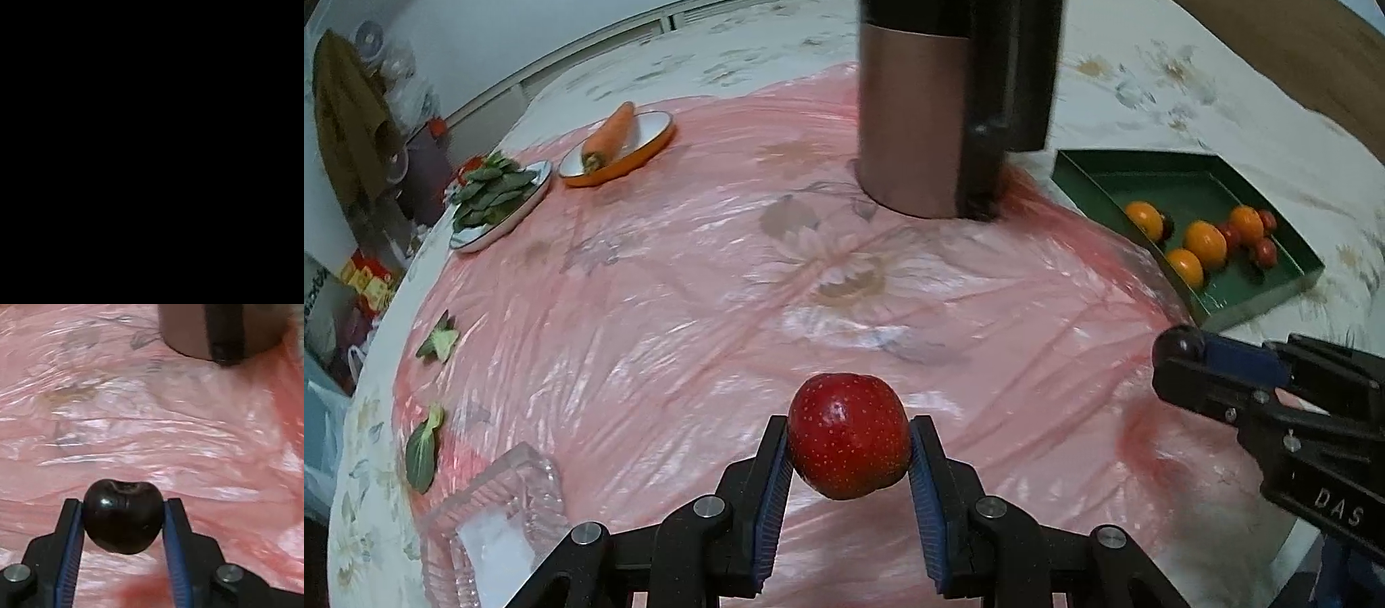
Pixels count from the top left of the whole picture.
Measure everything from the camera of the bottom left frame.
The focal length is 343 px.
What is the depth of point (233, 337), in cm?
29.0
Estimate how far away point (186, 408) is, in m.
0.257
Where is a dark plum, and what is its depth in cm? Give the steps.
Position in the image: (124, 516)
Opposite edges: (120, 554), (125, 481)
Apparent size = sqrt((125 - 120)^2 + (554 - 481)^2) = 73 px
Real size ≈ 2.5 cm
Depth = focal length * real size / apparent size = 343 * 2.5 / 73 = 11.7 cm
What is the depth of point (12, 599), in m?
0.068
